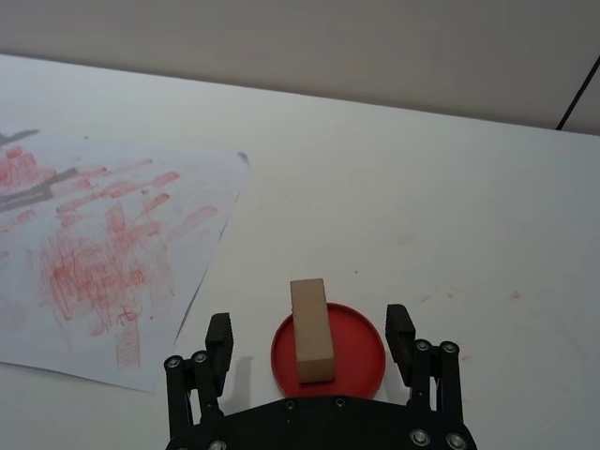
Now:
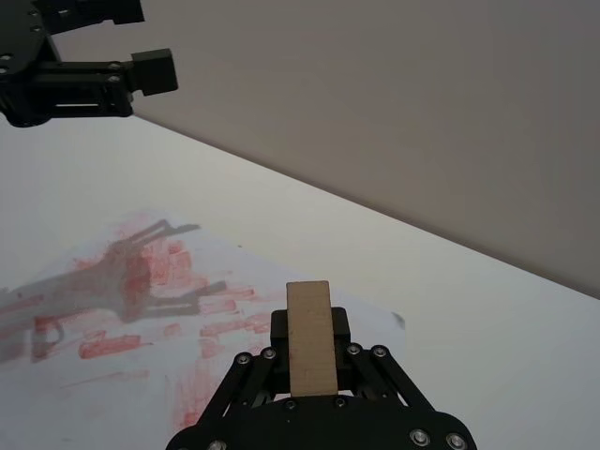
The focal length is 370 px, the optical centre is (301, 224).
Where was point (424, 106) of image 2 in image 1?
out of view
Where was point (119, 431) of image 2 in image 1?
out of view
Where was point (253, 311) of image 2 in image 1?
[108, 183]
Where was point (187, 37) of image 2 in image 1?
out of view
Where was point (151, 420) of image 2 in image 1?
[20, 285]
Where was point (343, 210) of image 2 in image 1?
[186, 90]
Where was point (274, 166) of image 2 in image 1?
[112, 69]
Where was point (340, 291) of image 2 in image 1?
[189, 150]
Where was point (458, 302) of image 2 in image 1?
[296, 136]
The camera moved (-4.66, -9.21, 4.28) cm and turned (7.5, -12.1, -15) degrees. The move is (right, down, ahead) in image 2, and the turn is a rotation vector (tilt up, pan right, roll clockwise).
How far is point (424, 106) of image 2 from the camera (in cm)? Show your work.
In image 1: out of view, so can't triangulate
Depth by eye ≈ 31.9 cm
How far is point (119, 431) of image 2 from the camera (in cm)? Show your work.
In image 1: out of view, so can't triangulate
Depth by eye ≈ 22.6 cm
